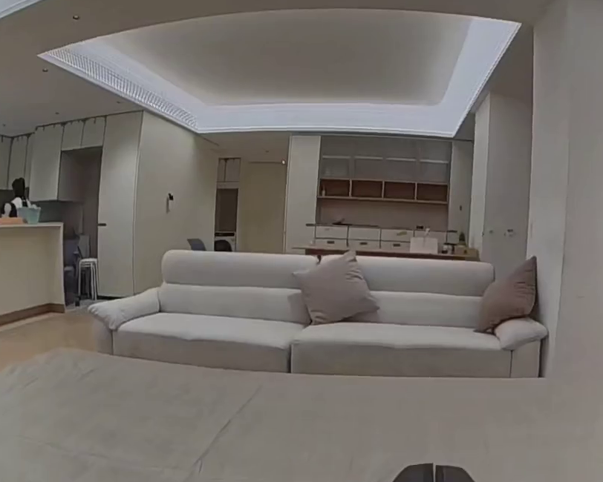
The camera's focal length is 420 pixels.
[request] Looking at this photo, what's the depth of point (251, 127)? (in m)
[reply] 6.26
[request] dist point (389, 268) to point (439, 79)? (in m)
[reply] 2.77
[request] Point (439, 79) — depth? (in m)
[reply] 4.36
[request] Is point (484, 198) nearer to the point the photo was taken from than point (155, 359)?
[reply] nope
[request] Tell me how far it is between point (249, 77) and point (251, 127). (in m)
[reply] 1.39
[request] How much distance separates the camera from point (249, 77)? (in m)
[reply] 4.91
